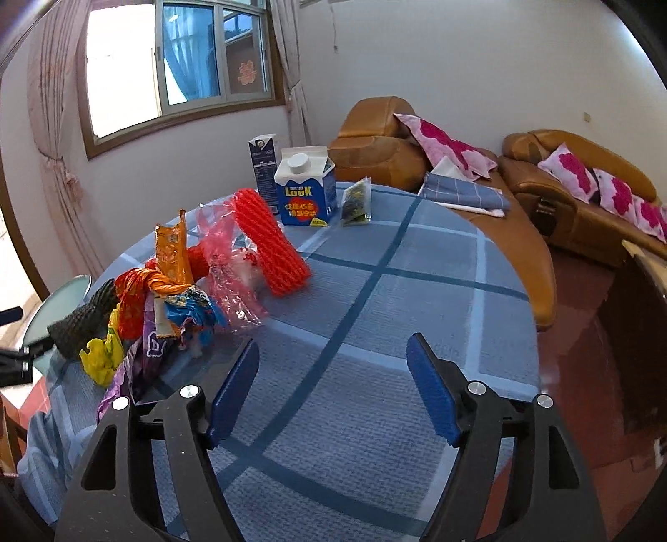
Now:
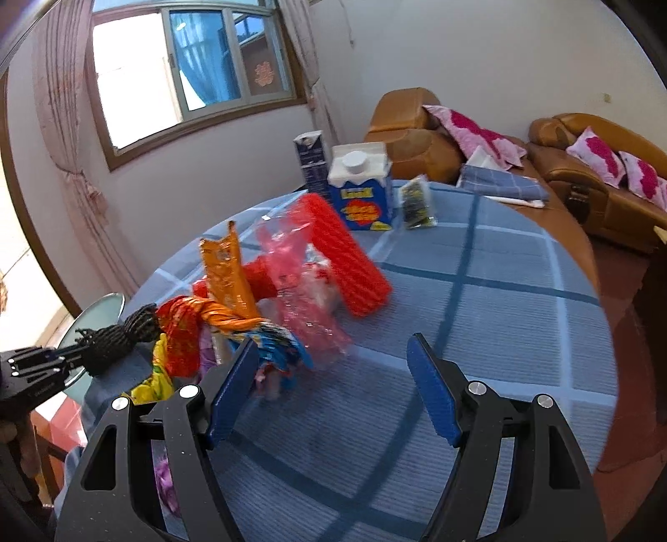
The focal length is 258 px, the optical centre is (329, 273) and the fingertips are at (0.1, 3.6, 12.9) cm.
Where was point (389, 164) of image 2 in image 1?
[330, 166]
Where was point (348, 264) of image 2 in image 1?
[271, 249]
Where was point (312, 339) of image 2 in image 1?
[233, 308]
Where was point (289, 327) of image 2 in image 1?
[216, 297]
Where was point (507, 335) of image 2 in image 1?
[416, 321]
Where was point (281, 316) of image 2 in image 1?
[211, 288]
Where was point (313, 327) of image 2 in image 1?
[234, 299]
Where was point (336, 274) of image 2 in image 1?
[260, 257]
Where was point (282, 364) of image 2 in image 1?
[198, 320]
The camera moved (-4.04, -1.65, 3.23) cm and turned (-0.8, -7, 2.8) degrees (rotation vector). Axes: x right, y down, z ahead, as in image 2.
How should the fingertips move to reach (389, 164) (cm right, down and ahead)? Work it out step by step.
Match in image 1: (330, 166)
Lens distortion: too large to triangulate
Depth by eye ≈ 30.7 cm
Right of the camera ≈ 7.7 cm
Down from the camera ≈ -14.1 cm
From the fingertips = (right, down, depth) - fingertips = (7.7, -14.1, 30.7) - (0.1, 3.6, 12.9) = (7.6, -17.7, 17.8) cm
Would closing now pinch that exact spot? no
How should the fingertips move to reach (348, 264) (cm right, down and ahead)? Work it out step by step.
Match in image 1: (271, 249)
Lens distortion: small
Corrected for the turn = (271, 249) rotated by (0.8, 7, -2.8) degrees = (302, 248)
Disparity in x = 302 - 348 = -46 px
Pixels from centre = 302 - 329 = -27 px
Depth = (focal length * move right - pixels from centre * move ahead) / disparity = (258 * (-4.04) - (-27) * 3.23) / (-46) = (-1042.32 - (-87.21)) / (-46) = -955.11 / (-46) = 20.8 cm
Right of the camera = (x - centre x) * depth / focal length = (348 - 329) * 20.8 / 258 = 1.5 cm
Down from the camera = (y - centre y) * depth / focal length = (264 - 273) * 20.8 / 258 = -0.7 cm
From the fingertips = (right, down, depth) - fingertips = (1.5, -0.7, 20.8) - (0.1, 3.6, 12.9) = (1.4, -4.3, 7.9) cm
Would closing now pinch that exact spot? no
